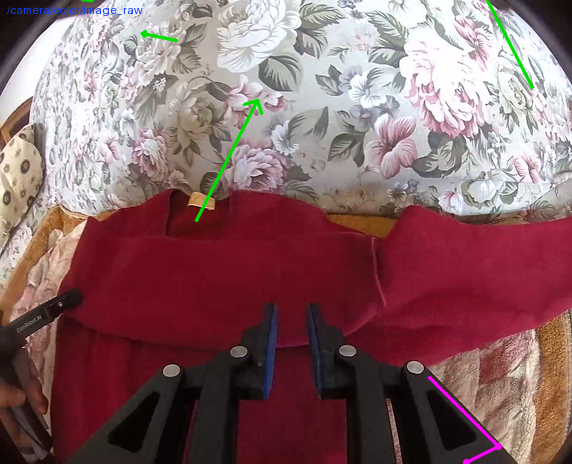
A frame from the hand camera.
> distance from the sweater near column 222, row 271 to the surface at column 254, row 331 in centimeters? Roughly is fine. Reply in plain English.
Roughly 9 cm in a straight line.
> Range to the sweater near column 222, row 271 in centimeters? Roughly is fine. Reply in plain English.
17 cm from the camera.
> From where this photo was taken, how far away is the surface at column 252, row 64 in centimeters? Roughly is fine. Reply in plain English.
Looks like 17 cm.
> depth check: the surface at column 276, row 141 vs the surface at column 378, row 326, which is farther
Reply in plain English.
The surface at column 276, row 141 is farther.
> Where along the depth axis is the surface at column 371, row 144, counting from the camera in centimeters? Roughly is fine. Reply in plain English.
Looks like 19 cm.
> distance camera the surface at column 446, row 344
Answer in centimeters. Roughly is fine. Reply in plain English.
It's about 12 cm away.
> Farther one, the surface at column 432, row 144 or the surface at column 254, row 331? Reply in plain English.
The surface at column 432, row 144 is the more distant one.
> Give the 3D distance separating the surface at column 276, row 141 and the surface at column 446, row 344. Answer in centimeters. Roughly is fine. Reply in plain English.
24 cm
